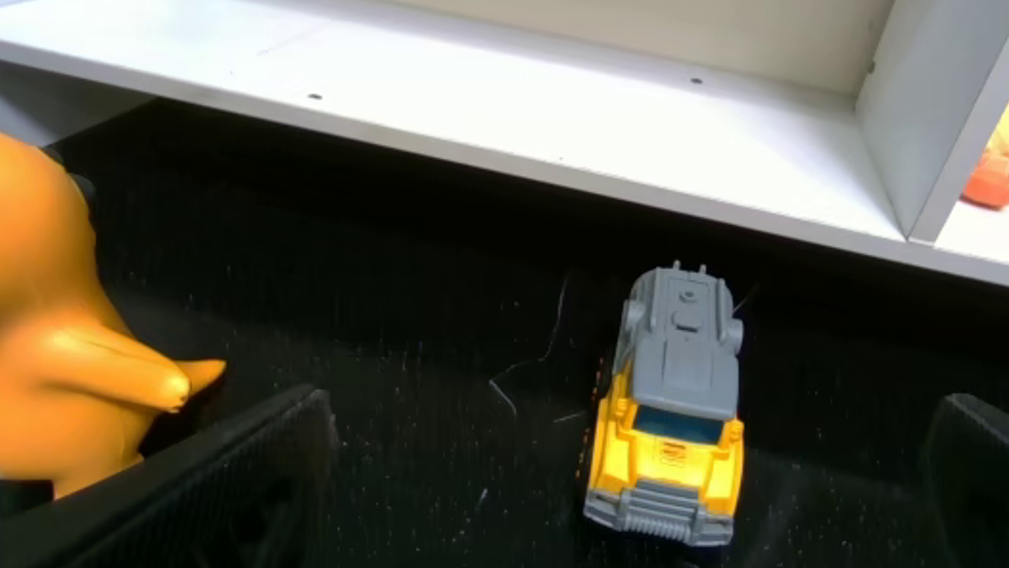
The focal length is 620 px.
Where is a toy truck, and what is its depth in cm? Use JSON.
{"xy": [668, 434], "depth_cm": 22.6}
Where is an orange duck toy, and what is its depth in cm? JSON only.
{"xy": [83, 384], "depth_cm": 20.4}
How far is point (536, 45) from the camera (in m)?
0.441
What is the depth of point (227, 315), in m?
0.319
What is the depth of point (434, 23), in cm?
45.3
